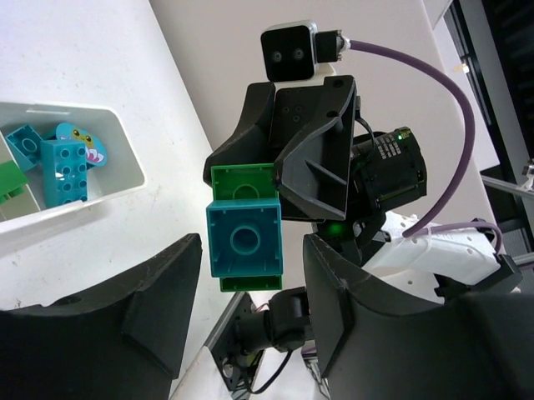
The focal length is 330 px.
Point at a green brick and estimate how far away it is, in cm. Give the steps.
Location: (247, 181)
Endpoints: (212, 183), (272, 180)
Span in the image = √((272 - 212)² + (183 - 180)²) = 60 px
Actual span ≈ 2.8 cm
Distance = focal length · actual span / span in the image = 330 · 2.8 / 60 = 15.4 cm
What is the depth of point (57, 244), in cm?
31.0
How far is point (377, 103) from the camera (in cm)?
73.3
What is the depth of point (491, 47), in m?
3.435
